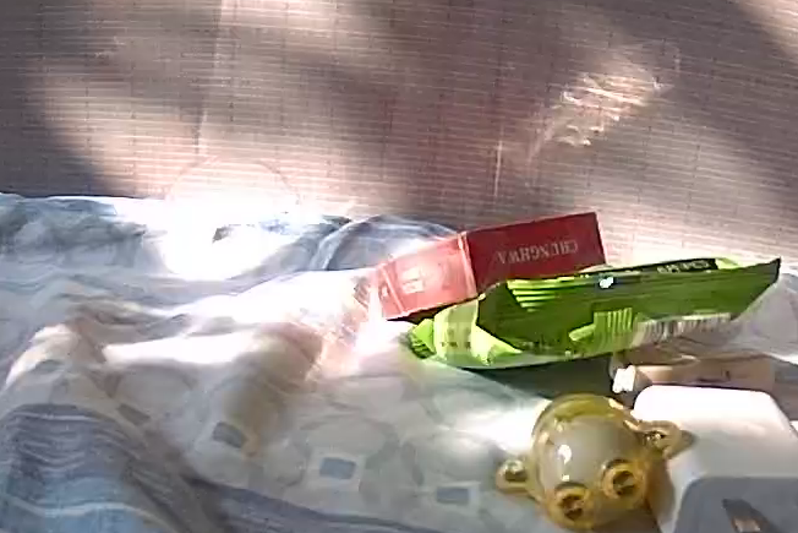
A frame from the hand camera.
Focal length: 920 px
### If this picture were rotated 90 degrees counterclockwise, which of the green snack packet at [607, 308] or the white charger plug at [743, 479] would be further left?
the green snack packet

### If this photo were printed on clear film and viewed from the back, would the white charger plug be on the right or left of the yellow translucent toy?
left

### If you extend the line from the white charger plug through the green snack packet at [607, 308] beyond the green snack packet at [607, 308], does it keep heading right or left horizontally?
left

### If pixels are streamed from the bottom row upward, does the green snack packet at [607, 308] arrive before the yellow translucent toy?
no

